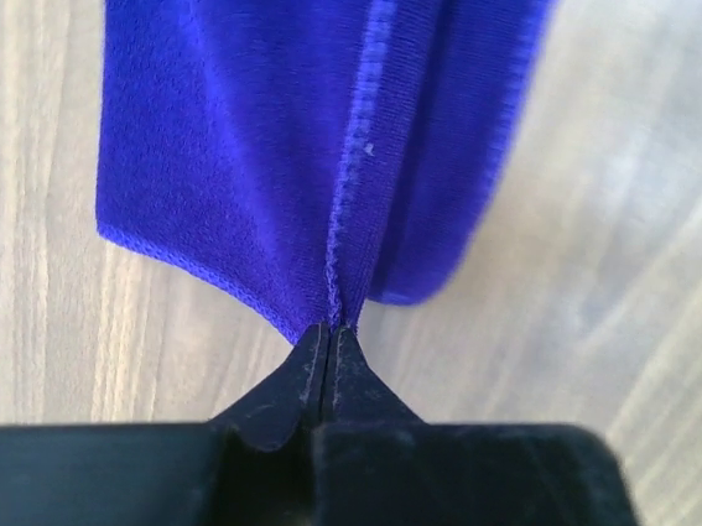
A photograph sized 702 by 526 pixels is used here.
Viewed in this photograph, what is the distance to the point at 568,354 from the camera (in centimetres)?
16.8

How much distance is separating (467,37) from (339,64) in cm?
3.9

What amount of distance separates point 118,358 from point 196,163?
118mm

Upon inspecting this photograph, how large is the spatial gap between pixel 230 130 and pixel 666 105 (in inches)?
5.28

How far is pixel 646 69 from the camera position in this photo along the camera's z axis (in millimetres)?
136

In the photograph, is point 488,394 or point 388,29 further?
point 488,394

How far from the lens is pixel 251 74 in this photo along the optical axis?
0.16 meters

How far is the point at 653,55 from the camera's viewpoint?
0.14 meters

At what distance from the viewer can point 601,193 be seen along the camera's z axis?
0.15 meters

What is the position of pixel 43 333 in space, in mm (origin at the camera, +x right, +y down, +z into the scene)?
(-158, 36, 246)

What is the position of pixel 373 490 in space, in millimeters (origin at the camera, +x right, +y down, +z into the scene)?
(1, 15, 31)

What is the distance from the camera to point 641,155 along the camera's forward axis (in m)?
0.14

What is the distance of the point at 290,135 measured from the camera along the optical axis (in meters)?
0.16

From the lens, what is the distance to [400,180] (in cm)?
15.5

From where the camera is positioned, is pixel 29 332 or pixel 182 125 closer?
pixel 182 125

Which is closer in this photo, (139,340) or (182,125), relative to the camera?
(182,125)

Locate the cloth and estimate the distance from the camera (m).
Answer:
[237,139], 0.168 m

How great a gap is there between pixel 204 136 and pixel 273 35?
4.2 centimetres
